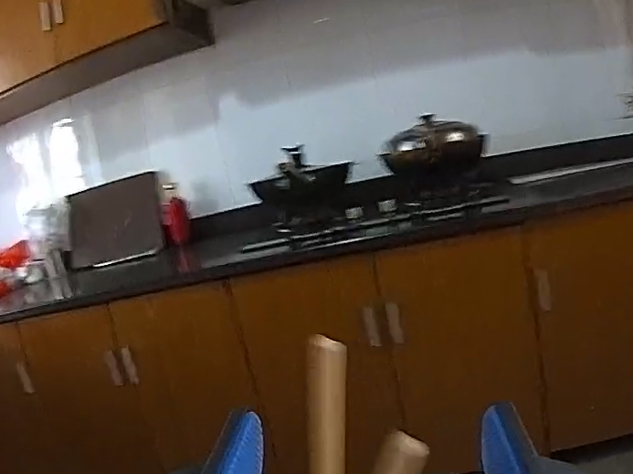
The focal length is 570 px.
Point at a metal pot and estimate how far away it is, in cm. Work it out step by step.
Pixel: (437, 145)
Edges: (386, 145), (485, 145)
Span in pixels = 485 - 386 = 99 px
Real span: about 26.4 cm
Depth = focal length * real span / span in pixels = 570 * 26.4 / 99 = 152.0 cm
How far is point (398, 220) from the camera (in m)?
1.37
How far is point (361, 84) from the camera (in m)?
1.76
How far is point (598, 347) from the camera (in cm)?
133.2
